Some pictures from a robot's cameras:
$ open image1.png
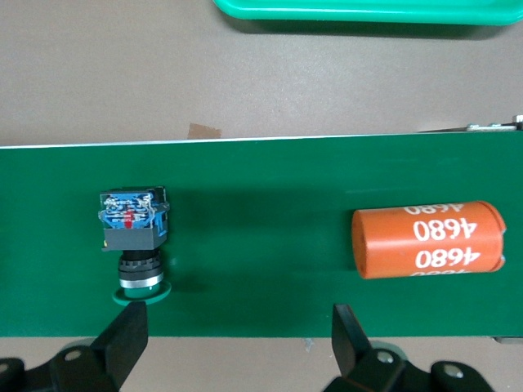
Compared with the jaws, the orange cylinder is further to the right in the image.
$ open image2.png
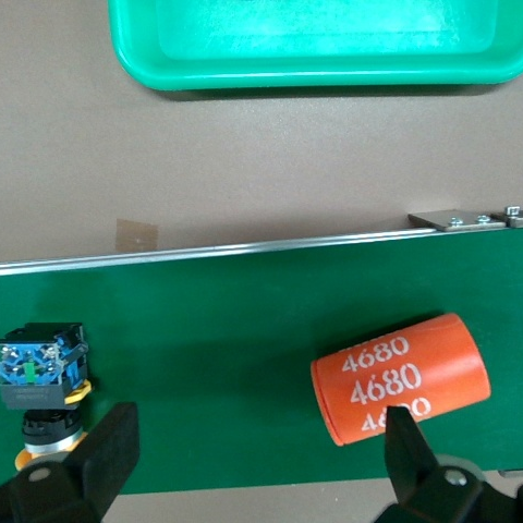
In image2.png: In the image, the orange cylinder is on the right.
